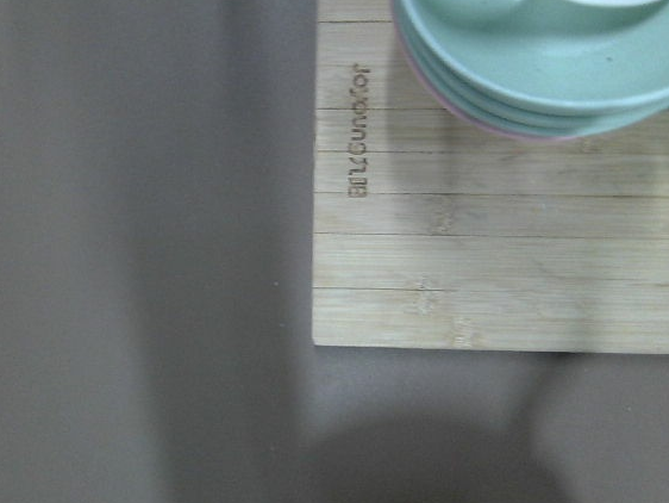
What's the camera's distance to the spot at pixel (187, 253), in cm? 32.4
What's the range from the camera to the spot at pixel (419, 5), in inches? 8.0
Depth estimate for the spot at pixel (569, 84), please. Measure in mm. 221
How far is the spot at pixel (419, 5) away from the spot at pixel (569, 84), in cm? 6.9
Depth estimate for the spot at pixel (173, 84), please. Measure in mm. 311
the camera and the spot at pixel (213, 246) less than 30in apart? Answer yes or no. yes
